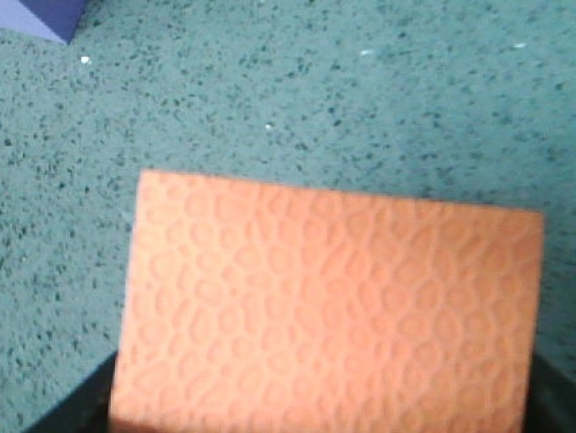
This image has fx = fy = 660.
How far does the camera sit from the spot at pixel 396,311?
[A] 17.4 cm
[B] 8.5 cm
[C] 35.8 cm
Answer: B
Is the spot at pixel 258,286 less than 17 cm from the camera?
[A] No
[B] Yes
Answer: B
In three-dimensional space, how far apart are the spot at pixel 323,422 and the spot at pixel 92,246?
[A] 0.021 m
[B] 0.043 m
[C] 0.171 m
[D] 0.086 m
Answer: C
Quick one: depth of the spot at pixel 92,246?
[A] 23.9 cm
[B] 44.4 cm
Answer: A
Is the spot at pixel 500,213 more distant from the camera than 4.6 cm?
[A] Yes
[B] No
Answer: A
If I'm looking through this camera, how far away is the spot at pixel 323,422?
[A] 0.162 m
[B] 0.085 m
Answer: B
